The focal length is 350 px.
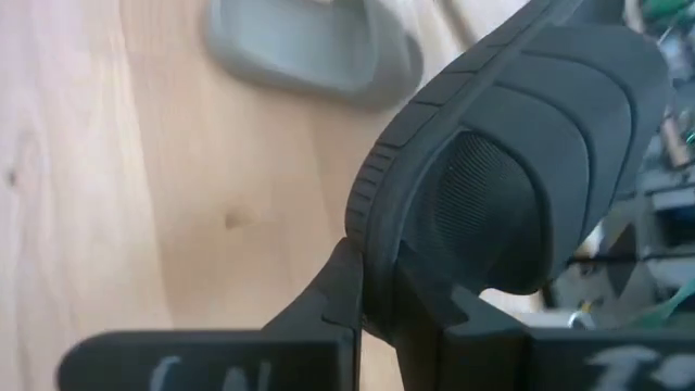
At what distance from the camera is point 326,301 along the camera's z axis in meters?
0.066

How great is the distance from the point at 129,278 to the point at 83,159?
7.8 centimetres

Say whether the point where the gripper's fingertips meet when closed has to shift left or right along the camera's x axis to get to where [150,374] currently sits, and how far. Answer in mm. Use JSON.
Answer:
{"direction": "left", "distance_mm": 31}

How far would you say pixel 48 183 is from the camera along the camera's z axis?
0.200m

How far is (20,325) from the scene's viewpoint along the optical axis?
7.15 inches

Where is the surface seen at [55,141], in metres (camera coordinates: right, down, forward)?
(-0.171, -0.031, 0.207)

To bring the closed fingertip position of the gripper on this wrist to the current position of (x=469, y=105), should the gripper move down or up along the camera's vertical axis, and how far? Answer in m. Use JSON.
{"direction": "up", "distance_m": 0.046}

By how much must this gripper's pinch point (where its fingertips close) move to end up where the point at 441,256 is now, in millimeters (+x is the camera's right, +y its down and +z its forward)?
(26, 5, 25)

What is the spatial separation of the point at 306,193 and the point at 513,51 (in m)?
0.224

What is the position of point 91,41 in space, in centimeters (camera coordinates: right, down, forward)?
(-16.6, -10.0, 23.0)

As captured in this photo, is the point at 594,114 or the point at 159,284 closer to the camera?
the point at 594,114

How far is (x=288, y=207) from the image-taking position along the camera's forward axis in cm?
30.1

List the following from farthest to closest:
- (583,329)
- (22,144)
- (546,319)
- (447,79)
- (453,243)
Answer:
(546,319) → (22,144) → (453,243) → (447,79) → (583,329)

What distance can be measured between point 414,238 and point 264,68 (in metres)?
0.226

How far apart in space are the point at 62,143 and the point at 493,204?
0.240 metres

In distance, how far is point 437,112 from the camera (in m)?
0.106

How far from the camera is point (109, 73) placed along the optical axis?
233mm

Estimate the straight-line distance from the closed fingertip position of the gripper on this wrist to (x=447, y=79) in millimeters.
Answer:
61

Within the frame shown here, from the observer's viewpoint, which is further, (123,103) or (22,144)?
(123,103)

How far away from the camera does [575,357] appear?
0.117 ft

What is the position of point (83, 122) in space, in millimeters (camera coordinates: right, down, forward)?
(-163, -45, 217)

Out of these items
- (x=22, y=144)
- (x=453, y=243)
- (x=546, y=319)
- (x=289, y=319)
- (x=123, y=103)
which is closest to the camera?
(x=289, y=319)

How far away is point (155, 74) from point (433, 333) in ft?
0.874

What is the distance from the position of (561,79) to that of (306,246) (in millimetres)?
231

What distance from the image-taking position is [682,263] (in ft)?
10.674

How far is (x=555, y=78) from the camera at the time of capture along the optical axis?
0.119 m

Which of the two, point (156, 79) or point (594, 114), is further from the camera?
point (156, 79)
